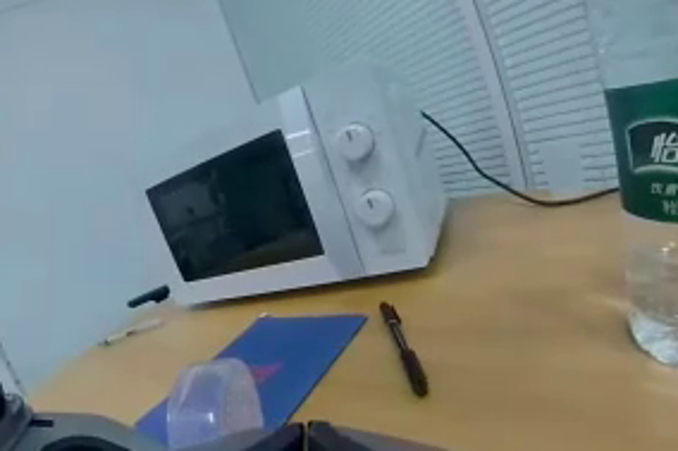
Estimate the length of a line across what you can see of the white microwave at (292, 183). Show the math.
Actual size: about 24.2 cm
Edge pixels: (274, 96), (314, 286)
Size in the image = sqrt((314 - 274)^2 + (286 - 96)^2) = 194 px
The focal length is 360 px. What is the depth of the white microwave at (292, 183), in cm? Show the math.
Depth = focal length * actual size / size in the image = 360 * 24.2 / 194 = 44.9 cm
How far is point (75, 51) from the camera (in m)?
1.340
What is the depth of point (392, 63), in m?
0.867
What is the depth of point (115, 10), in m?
1.397
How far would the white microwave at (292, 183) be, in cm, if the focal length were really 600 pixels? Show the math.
Depth = focal length * actual size / size in the image = 600 * 24.2 / 194 = 74.8 cm
